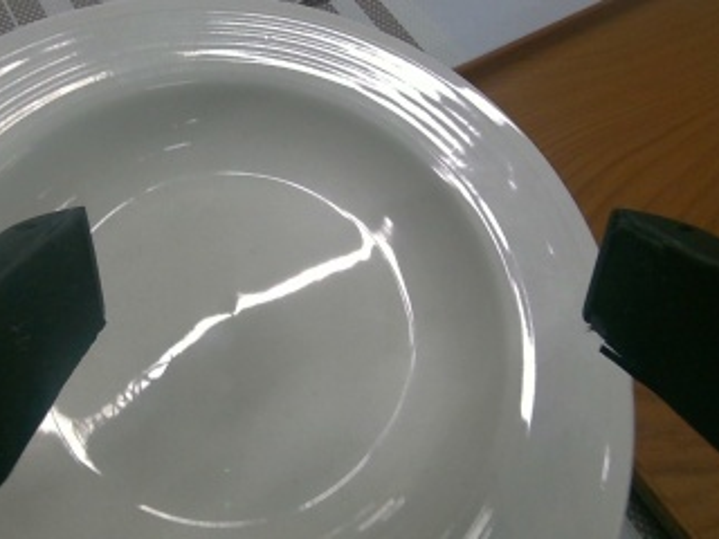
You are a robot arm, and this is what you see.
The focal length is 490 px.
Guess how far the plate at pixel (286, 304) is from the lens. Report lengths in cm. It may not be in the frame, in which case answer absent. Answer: 15.1
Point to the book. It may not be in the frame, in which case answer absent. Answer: absent
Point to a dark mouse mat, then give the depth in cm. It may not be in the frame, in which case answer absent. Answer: absent
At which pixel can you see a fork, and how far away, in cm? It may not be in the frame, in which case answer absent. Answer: absent
